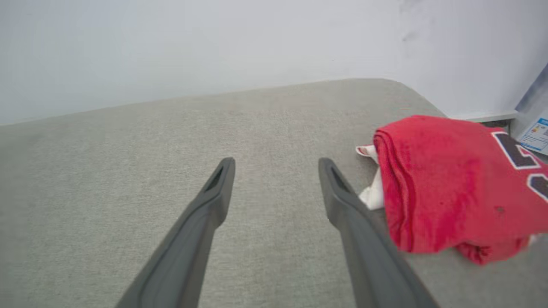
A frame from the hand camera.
A string stretched from the red garment at (450, 184) to point (294, 199) would measure 131 mm.
A string stretched from point (176, 253) to point (375, 199) would measure 174 mm.
A string stretched from point (70, 232) to point (310, 161) would measure 266 mm.
A string stretched from point (264, 59) to point (290, 204) would measure 434 mm.
